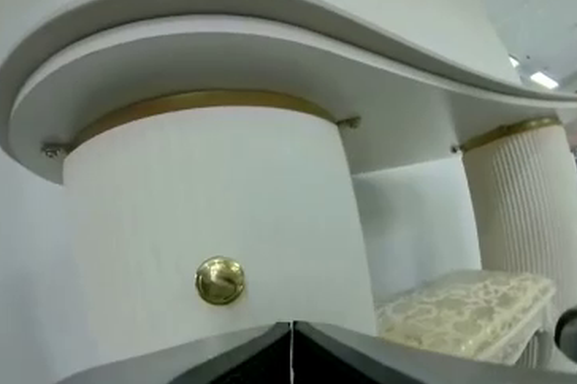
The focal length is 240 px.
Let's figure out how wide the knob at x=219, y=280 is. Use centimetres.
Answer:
Close to 2.9 cm.
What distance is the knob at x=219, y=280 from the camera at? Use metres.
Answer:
I'd say 0.131 m.
